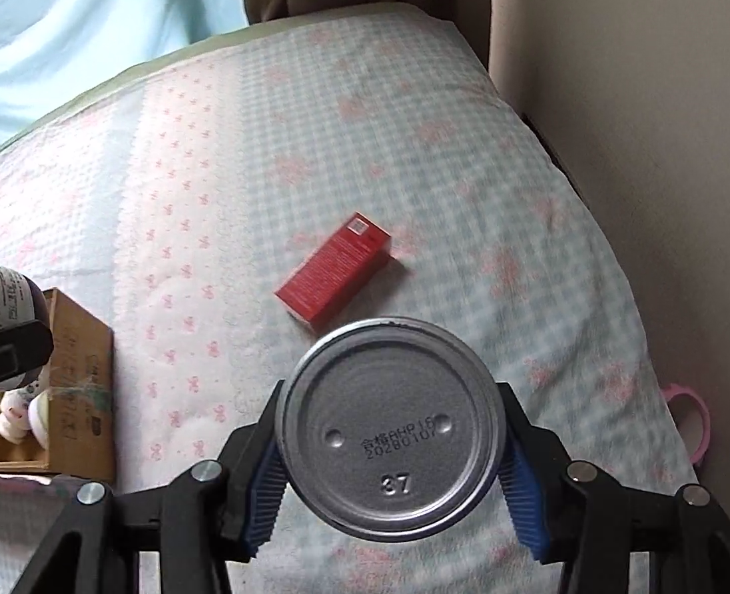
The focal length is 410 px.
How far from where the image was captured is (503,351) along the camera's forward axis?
0.33 meters

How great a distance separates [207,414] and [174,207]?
0.25 metres

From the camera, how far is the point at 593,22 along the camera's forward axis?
40.4cm

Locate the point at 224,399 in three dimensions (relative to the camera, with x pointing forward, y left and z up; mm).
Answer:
(342, 127, -91)

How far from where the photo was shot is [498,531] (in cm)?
26.0

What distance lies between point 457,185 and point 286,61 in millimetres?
355

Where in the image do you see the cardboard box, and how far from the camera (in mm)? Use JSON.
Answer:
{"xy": [81, 400], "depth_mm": 297}

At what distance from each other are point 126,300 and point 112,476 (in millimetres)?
189

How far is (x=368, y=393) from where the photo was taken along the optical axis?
0.282ft

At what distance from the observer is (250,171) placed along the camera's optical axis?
0.45m

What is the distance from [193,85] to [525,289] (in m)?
0.57

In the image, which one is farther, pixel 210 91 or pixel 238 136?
pixel 210 91

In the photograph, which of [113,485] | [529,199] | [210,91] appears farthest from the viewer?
[210,91]

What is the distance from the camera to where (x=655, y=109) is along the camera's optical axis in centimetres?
36.1

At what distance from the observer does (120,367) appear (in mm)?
366

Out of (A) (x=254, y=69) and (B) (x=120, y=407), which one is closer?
(B) (x=120, y=407)

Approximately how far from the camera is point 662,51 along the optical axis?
310 millimetres

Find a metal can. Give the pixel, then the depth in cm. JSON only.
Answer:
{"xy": [391, 430], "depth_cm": 8.4}

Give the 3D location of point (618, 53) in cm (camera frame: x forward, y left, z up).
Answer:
(38.4, -32.4, 31.8)
